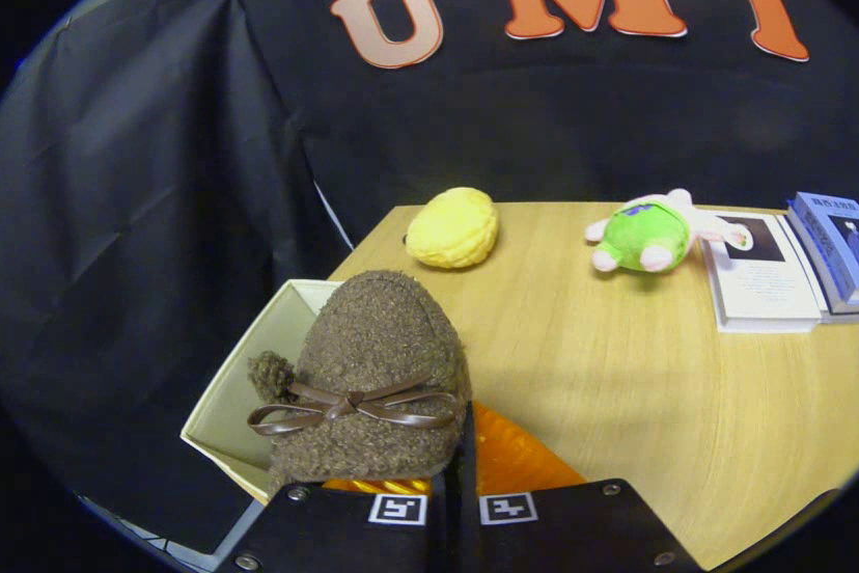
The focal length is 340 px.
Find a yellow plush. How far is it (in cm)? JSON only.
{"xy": [452, 228], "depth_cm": 54.1}
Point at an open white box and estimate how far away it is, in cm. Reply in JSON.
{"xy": [238, 393], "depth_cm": 28.6}
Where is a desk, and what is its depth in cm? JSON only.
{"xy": [664, 393], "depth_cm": 30.8}
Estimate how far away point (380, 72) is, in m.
0.732
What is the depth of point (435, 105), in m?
0.751
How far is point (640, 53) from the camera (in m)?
0.459
